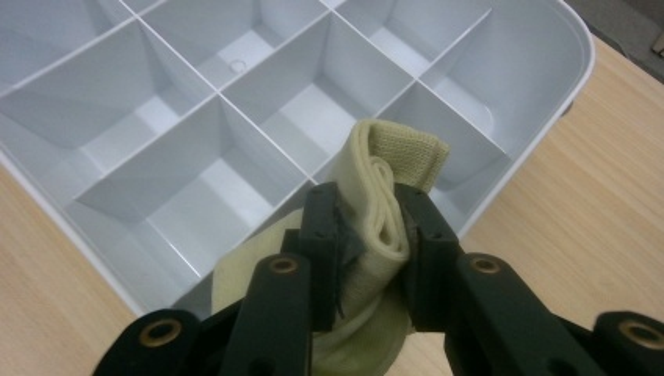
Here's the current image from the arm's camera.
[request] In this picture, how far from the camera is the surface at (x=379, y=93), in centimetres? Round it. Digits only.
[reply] 21
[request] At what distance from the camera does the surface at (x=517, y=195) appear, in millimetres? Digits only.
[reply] 226
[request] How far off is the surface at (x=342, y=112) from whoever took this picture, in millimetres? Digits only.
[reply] 229
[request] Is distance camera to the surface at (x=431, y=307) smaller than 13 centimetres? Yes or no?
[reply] yes
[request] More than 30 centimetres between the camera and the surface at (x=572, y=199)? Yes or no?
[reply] no
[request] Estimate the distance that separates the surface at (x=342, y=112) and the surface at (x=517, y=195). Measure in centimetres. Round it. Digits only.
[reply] 13
